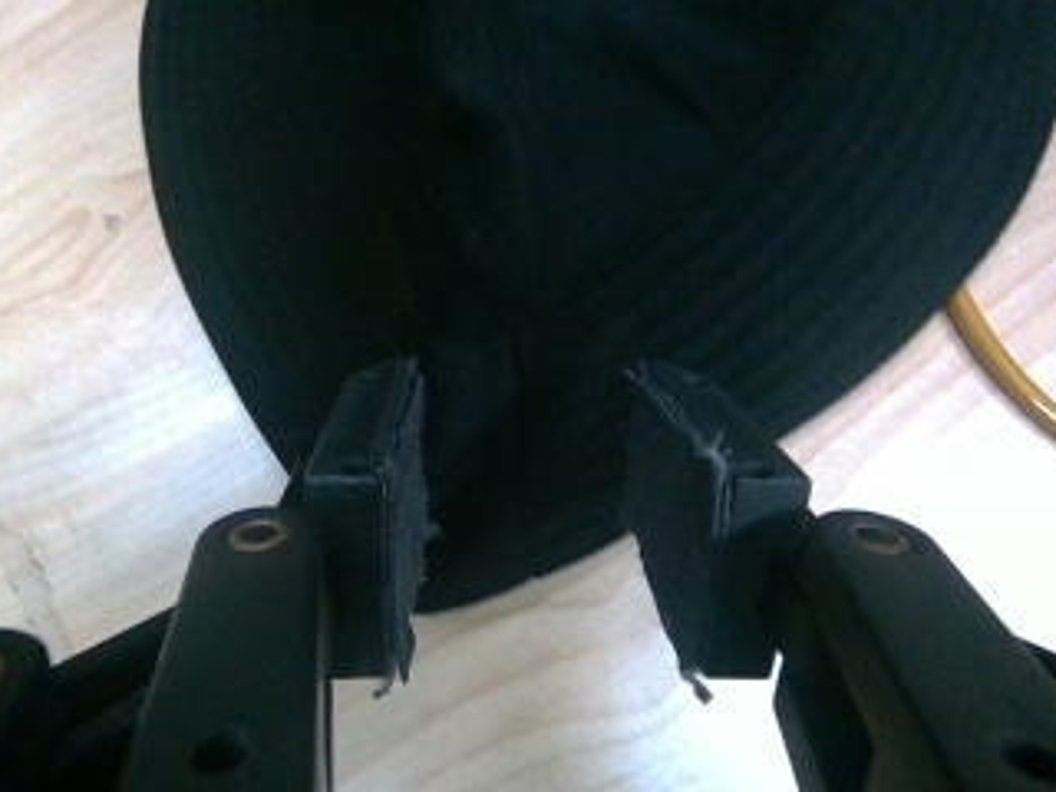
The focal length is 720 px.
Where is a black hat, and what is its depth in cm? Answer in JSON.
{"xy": [532, 189], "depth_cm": 17.3}
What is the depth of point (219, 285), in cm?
18.6
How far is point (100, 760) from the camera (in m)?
0.061
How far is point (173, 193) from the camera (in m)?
0.192
